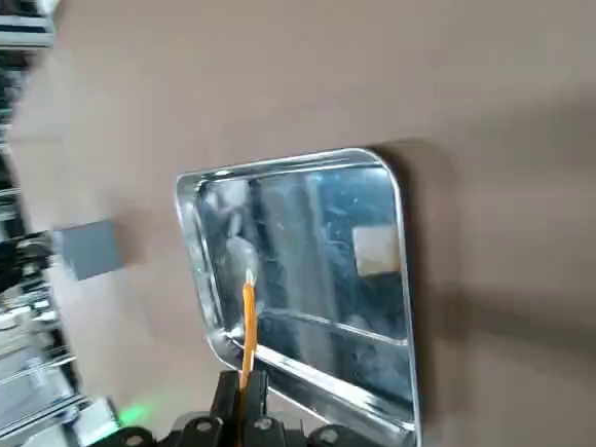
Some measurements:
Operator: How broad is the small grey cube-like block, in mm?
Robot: 92 millimetres.
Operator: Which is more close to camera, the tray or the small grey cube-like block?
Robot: The tray.
